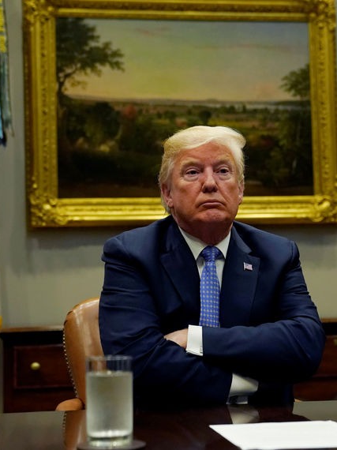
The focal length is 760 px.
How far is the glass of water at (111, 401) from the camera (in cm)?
124.6
